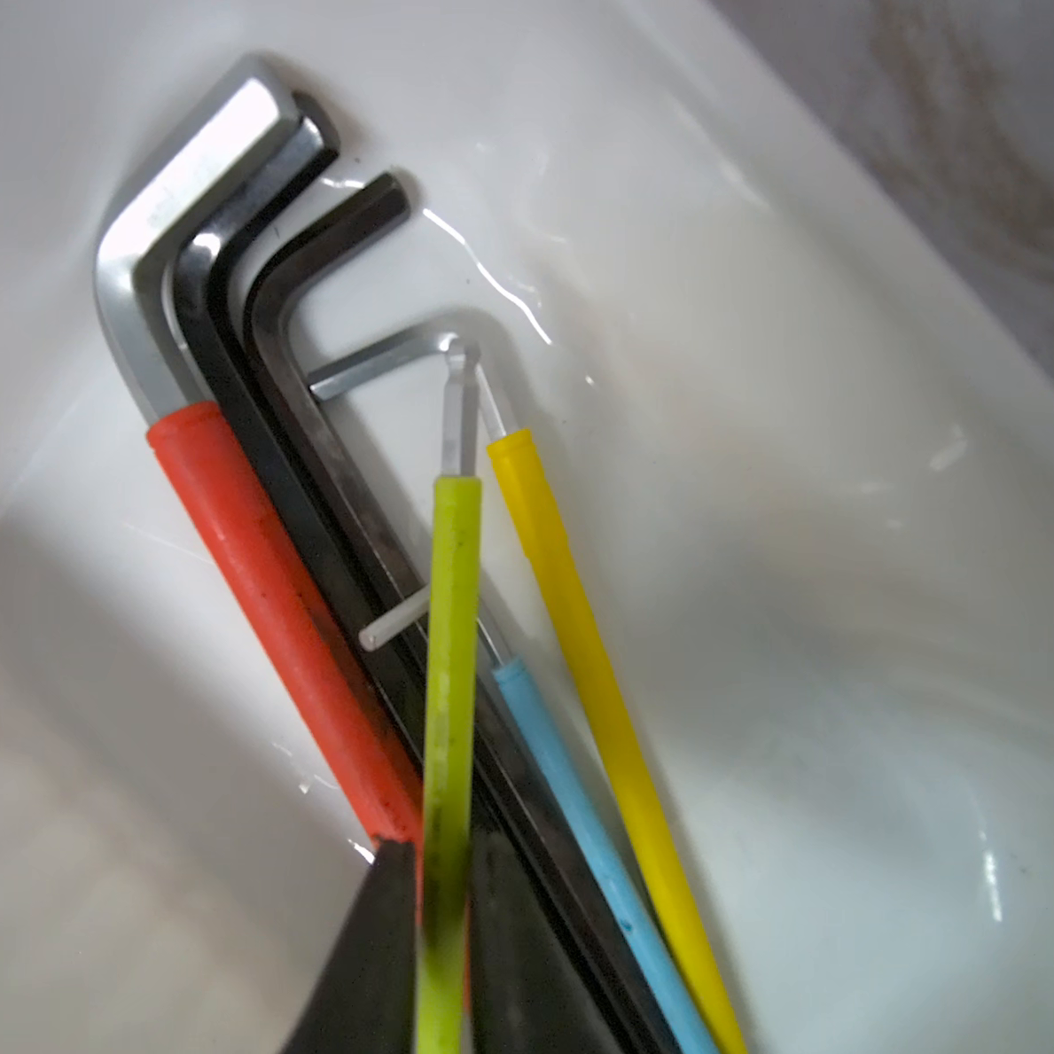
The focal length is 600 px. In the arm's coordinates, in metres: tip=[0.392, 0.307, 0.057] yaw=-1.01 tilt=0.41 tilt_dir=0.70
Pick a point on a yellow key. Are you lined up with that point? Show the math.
Yellow key: at (583, 644)
Where the gripper would land: (449, 869)
Gap right in the image ~ 0.025 m
Gap up in the image ~ 0.028 m
Image right, in the arm's axes = (cos(yaw), sin(yaw)) = (cos(-1.01), sin(-1.01)) = (0.532, -0.847)
Image up, in the arm's axes = (-sin(yaw), cos(yaw)) = (0.847, 0.532)
Move = gap right * image right + gap up * image up = 0.025 * (0.532, -0.847) + 0.028 * (0.847, 0.532) = (0.037, -0.006) m
Target = tip + move = (0.392, 0.307) + (0.037, -0.006) = (0.429, 0.301) m
Distance to move = sqrt(0.037**2 + (-0.006)**2) = 0.037 m
Lined up (within 0.02 m)? 0.037 >= 0.02, so no
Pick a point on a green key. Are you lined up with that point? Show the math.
Green key: at (453, 644)
Where the gripper would land: (449, 869)
Gap right in the image ~ 0.001 m
Gap up in the image ~ 0.036 m
Image right, in the arm's axes = (cos(yaw), sin(yaw)) = (cos(-1.01), sin(-1.01)) = (0.532, -0.847)
Image up, in the arm's axes = (-sin(yaw), cos(yaw)) = (0.847, 0.532)
Move = gap right * image right + gap up * image up = 0.001 * (0.532, -0.847) + 0.036 * (0.847, 0.532) = (0.031, 0.018) m
Target = tip + move = (0.392, 0.307) + (0.031, 0.018) = (0.423, 0.325) m
Distance to move = sqrt(0.031**2 + 0.018**2) = 0.036 m
Lined up (within 0.02 m)? 0.036 >= 0.02, so no
